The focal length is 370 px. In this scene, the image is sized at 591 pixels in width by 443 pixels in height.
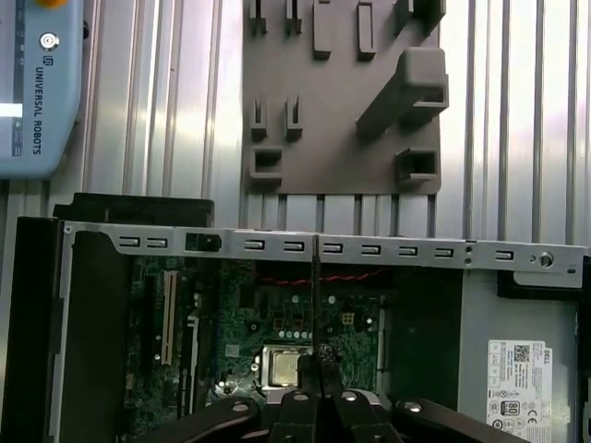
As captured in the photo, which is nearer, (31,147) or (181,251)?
(181,251)

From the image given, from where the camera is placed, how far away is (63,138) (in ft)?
1.081

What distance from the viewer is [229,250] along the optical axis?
0.670 ft

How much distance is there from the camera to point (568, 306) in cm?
23.1

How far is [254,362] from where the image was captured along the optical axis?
0.356 metres

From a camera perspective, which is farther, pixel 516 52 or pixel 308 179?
pixel 516 52

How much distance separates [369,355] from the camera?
365 mm

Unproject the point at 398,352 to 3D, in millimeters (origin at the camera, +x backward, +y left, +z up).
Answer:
(-335, -96, -116)

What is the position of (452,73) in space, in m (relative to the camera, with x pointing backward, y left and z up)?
(-0.396, -0.172, 0.167)

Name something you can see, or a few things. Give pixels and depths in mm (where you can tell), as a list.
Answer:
- teach pendant (41, 83): 326 mm
- ram (316, 295)

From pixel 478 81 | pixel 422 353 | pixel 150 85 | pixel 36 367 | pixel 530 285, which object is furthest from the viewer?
pixel 478 81

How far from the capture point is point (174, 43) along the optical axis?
37.6 cm

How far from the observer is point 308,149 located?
37.6cm

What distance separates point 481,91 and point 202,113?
0.991 ft

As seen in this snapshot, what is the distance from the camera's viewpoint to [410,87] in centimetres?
24.8

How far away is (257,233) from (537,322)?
7.33 inches

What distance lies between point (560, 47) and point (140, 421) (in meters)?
0.594

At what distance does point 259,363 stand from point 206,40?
0.333m
